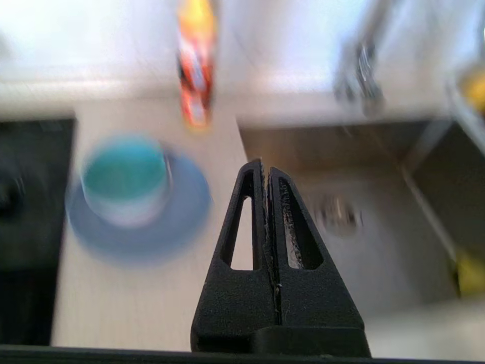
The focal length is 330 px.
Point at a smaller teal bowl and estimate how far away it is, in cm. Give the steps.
Location: (127, 175)
Edge pixels: (125, 137), (125, 226)
Apparent size = 226 - 137 = 89 px
Physical size ≈ 13.0 cm
Depth = focal length × physical size / apparent size = 330 × 13.0 / 89 = 48.2 cm
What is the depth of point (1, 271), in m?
0.415
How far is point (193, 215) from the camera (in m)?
0.489
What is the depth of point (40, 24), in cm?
52.5
